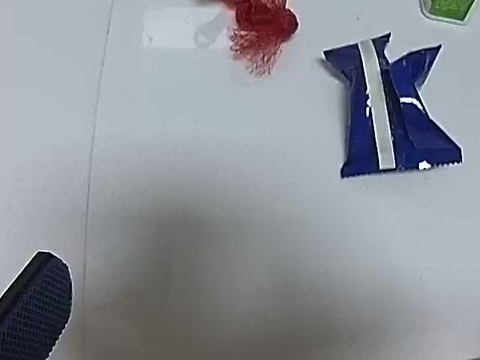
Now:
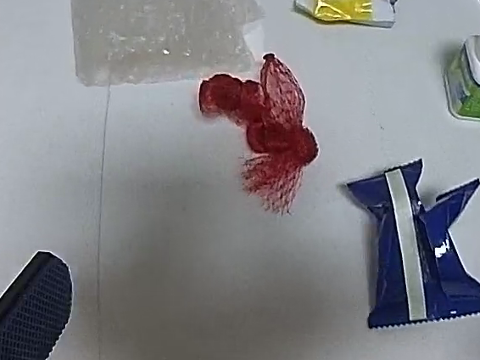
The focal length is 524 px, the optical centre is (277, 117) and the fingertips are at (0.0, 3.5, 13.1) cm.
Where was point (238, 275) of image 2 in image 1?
[222, 128]
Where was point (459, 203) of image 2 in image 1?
[422, 61]
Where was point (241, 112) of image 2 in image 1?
out of view
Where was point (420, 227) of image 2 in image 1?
[387, 81]
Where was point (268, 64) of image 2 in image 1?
out of view
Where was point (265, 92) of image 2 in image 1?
out of view
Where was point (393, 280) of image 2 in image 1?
[364, 133]
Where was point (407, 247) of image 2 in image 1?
[376, 101]
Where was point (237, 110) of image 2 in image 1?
out of view
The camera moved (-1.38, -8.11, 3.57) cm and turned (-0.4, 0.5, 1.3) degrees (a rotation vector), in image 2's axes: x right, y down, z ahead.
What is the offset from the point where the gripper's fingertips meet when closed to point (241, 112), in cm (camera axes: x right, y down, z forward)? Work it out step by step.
Match in image 1: out of view, so can't triangulate
Estimated depth ≈ 30.4 cm
Right of the camera = (x − centre x) × depth ÷ focal length = (241 − 277) × 30.4 ÷ 524 = -2.1 cm
Down from the camera = (y − centre y) × depth ÷ focal length = (112 − 117) × 30.4 ÷ 524 = -0.3 cm
From the fingertips = (right, down, depth) − fingertips = (-2.1, -0.3, 30.4) − (0.0, 3.5, 13.1) = (-2.1, -3.8, 17.3) cm
Between the fingers? no
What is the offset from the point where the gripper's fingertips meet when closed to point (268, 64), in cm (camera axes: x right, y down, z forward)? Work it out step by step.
Match in image 1: out of view, so can't triangulate
Estimated depth ≈ 32.1 cm
Right of the camera = (x − centre x) × depth ÷ focal length = (268 − 277) × 32.1 ÷ 524 = -0.6 cm
Down from the camera = (y − centre y) × depth ÷ focal length = (64 − 117) × 32.1 ÷ 524 = -3.2 cm
From the fingertips = (right, down, depth) − fingertips = (-0.6, -3.2, 32.1) − (0.0, 3.5, 13.1) = (-0.6, -6.7, 19.0) cm
Between the fingers? no
